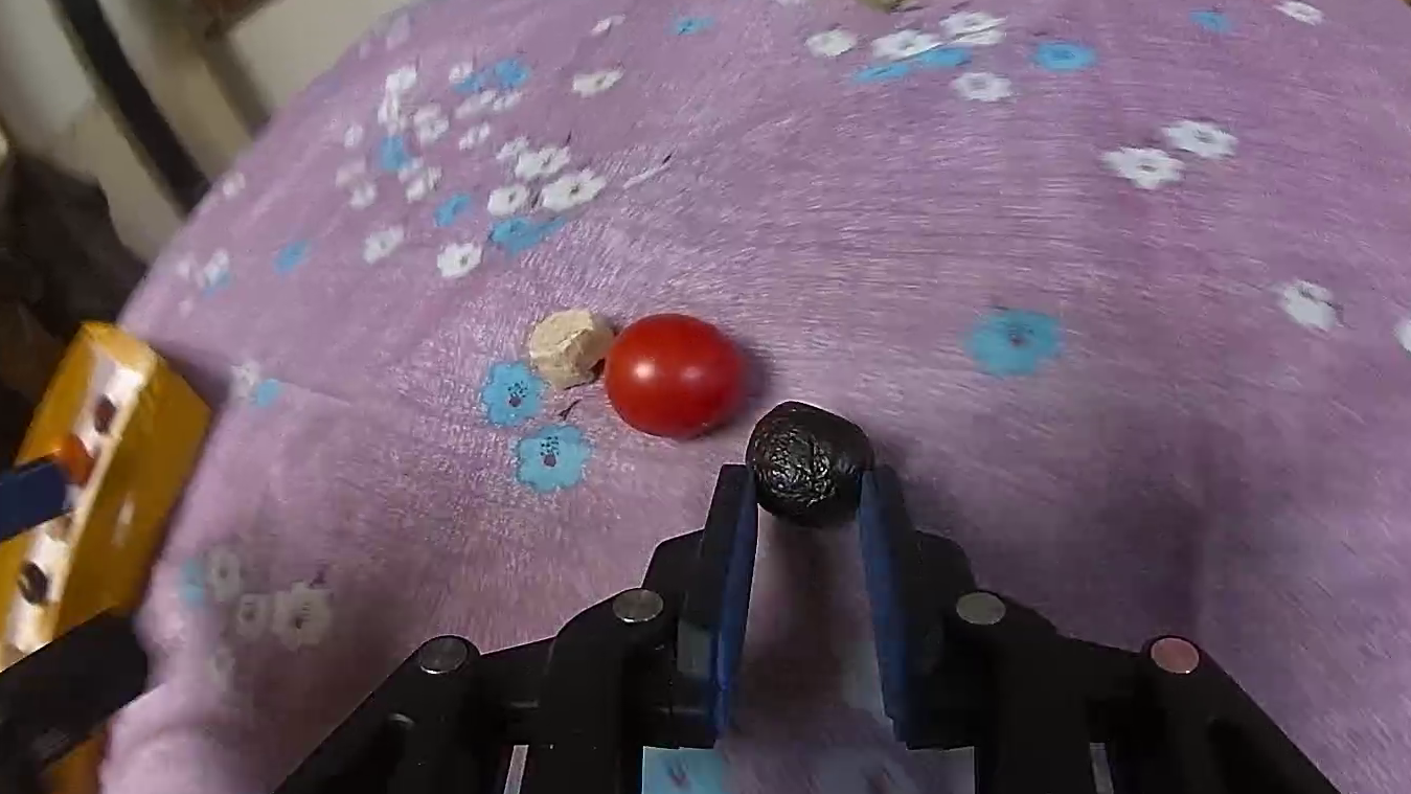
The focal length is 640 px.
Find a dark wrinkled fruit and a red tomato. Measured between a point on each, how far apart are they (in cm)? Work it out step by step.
Dark wrinkled fruit: pixel (809, 463), depth ≈ 12.3 cm
Red tomato: pixel (673, 375), depth ≈ 13.7 cm
Gap across the image ≈ 3.3 cm
Depth gap = 13.7 - 12.3 = 1.4 cm
Straight-line distance = sqrt(gap across the image^2 + depth gap^2) = sqrt(3.3^2 + 1.4^2) = 3.6 cm
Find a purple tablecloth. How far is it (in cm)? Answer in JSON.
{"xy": [1173, 291], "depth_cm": 15.3}
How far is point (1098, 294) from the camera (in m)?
0.158
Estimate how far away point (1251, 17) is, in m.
0.241
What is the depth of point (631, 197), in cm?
21.8
